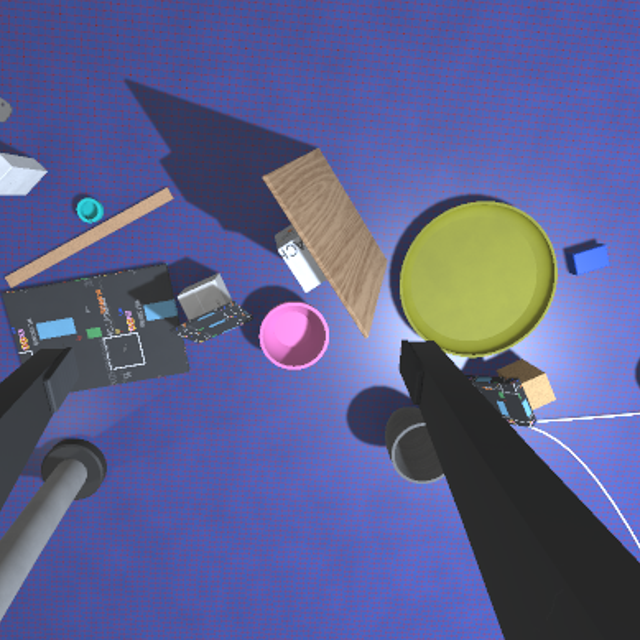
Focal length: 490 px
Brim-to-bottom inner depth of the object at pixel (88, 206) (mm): 11 mm
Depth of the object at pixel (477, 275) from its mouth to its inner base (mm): 16 mm
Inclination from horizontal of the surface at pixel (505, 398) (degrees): 56 deg
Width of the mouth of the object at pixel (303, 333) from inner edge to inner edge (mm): 84 mm
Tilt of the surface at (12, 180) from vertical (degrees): 1 deg
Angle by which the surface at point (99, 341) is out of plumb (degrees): 90 deg
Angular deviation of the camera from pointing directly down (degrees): 15 deg
